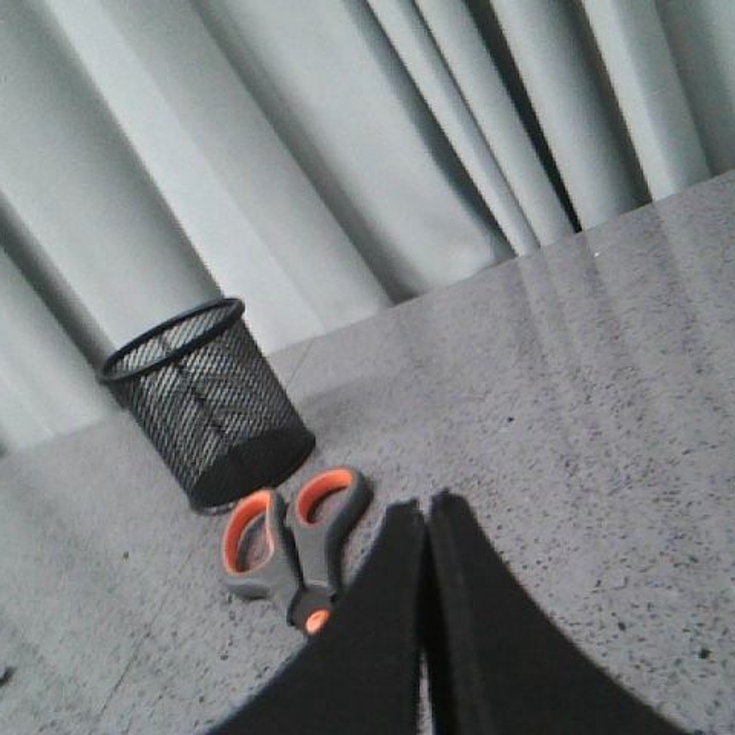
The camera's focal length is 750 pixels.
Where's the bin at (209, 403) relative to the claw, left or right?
left
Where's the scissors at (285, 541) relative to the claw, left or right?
left
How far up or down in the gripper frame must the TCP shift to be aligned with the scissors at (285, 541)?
It's 0.132 meters down in the gripper's frame.
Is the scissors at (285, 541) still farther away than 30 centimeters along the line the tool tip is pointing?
No
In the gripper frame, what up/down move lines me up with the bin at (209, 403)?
Shift 0.100 meters down.
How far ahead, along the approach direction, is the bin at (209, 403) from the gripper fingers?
About 0.278 meters along the axis.
